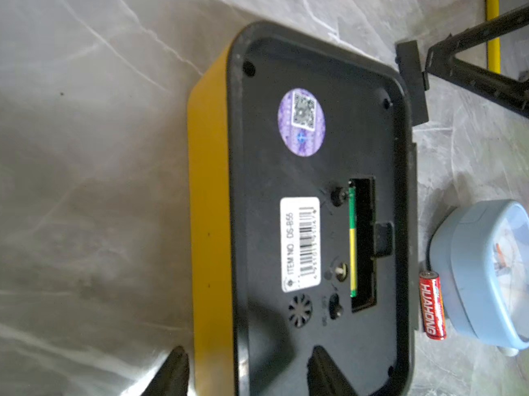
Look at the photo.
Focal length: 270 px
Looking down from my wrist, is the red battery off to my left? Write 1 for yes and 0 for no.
0
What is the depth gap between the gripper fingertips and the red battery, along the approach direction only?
Looks like 9.1 cm.
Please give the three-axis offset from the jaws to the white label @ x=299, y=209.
1.9 cm to the right, 4.3 cm up and 2.7 cm forward in the hand's frame.
